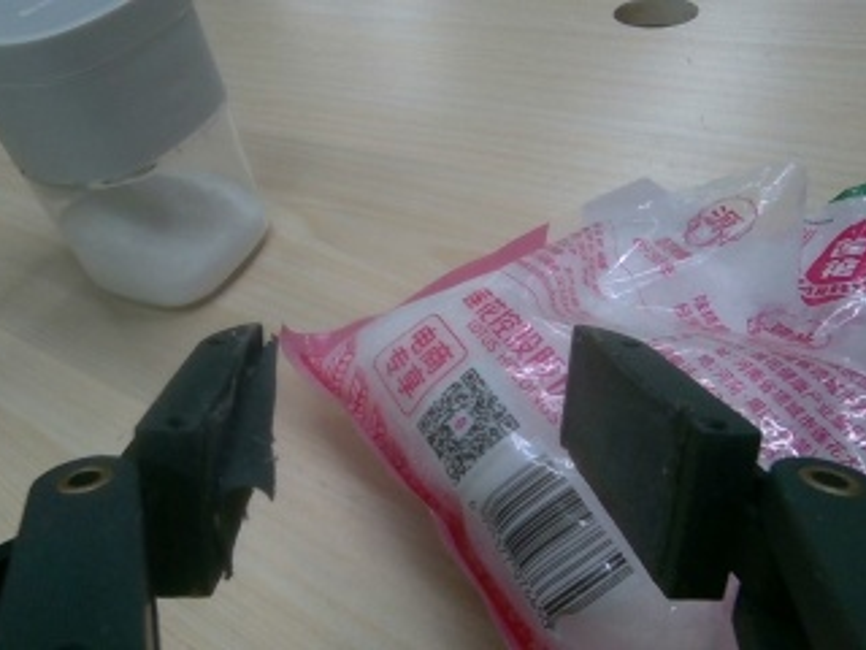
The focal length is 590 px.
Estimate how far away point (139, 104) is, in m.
0.19
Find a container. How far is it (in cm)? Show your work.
Location: (128, 150)
Opposite edges: (31, 182), (210, 55)
Apparent span = √((210 − 31)² + (182 − 55)²) = 219 px
Actual span ≈ 8.0 cm
Depth = focal length × actual span ÷ apparent span = 590 × 8.0 ÷ 219 = 21.6 cm
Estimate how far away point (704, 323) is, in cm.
15.6
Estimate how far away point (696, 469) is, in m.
0.07
